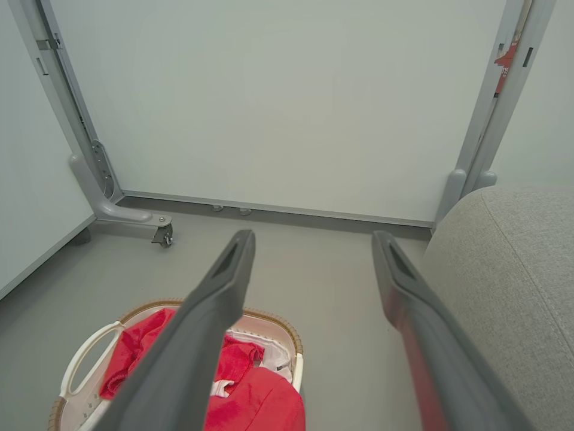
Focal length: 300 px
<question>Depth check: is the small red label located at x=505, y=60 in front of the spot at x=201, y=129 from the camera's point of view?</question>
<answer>Yes.</answer>
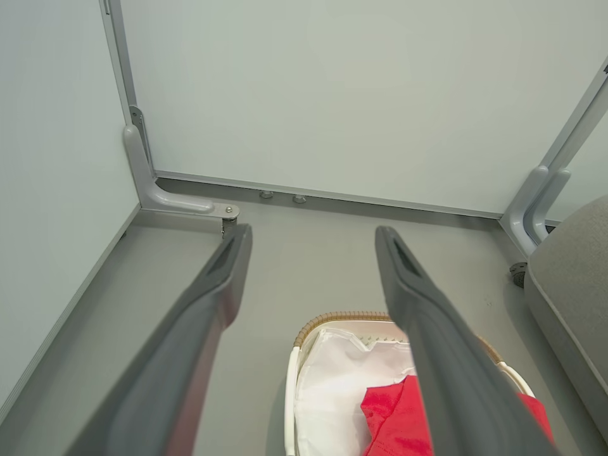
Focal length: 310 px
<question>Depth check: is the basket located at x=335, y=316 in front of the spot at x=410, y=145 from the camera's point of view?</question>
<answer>Yes.</answer>
